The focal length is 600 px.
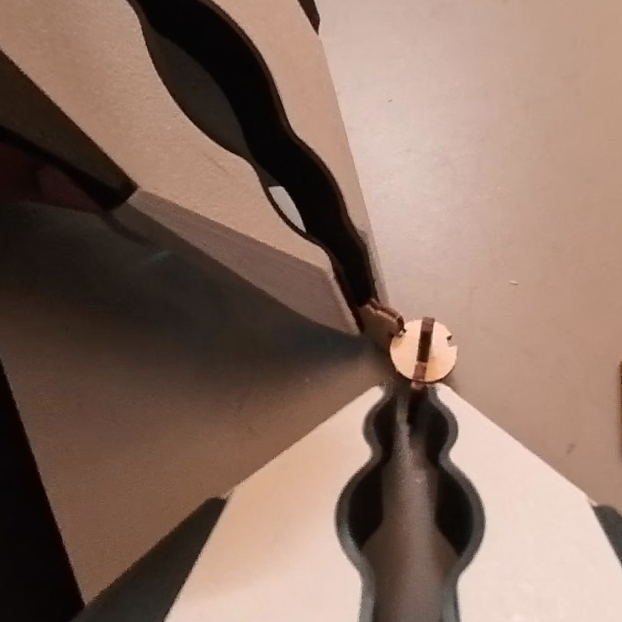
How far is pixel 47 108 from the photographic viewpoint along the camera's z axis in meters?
0.120

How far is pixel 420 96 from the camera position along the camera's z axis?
0.208 meters

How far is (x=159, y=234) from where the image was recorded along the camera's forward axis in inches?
5.37

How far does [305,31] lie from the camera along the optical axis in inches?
5.89

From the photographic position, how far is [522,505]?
85 millimetres

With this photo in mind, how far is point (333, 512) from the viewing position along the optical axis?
3.47 inches

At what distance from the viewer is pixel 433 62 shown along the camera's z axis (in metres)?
0.213

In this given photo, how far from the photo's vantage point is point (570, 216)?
0.176 m
